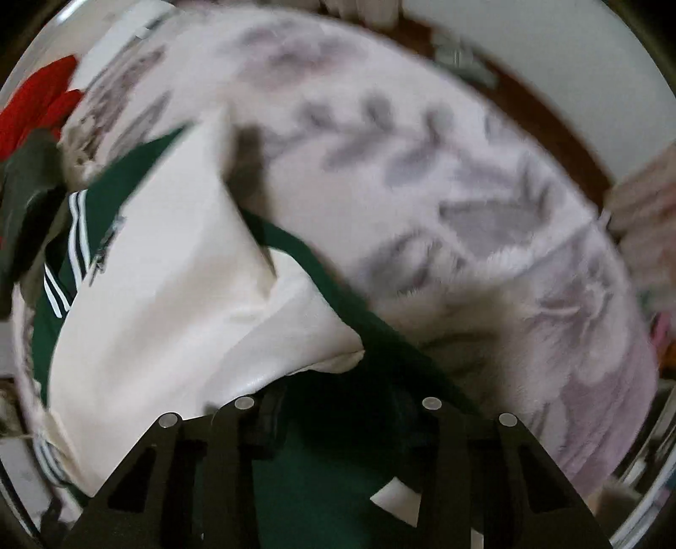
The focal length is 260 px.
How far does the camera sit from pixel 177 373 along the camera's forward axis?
0.115m

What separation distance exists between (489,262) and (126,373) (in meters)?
0.224

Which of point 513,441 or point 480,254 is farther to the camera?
point 480,254

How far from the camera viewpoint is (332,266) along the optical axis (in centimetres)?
12.6

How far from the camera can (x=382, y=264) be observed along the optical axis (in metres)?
0.126

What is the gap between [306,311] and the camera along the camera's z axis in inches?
3.97

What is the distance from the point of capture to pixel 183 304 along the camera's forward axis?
11.6cm

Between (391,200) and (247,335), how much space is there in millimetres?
96

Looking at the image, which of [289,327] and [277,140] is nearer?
[289,327]

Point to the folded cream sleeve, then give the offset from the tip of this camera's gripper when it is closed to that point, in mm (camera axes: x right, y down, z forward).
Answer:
(168, 295), offset (-88, -32, -12)

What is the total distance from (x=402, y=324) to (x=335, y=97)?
0.502 feet

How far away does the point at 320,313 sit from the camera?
0.099 meters

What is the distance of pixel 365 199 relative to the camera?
13.0 centimetres

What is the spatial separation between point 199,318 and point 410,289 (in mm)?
105

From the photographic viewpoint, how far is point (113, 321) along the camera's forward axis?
12.0cm

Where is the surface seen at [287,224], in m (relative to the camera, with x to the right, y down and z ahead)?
(-0.025, -0.033, 0.132)

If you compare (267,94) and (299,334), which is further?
(267,94)

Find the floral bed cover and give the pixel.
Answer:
(485, 220)

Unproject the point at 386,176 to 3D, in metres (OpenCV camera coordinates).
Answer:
(0.028, -0.060, 0.130)
